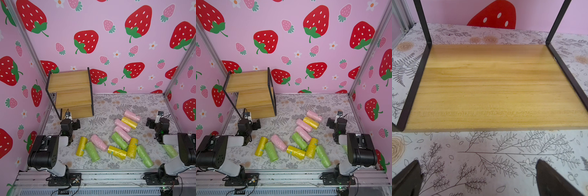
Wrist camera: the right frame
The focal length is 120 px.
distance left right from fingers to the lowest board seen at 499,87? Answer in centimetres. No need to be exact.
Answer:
Right: 3 centimetres
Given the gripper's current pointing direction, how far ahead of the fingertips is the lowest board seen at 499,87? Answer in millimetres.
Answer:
~133 millimetres
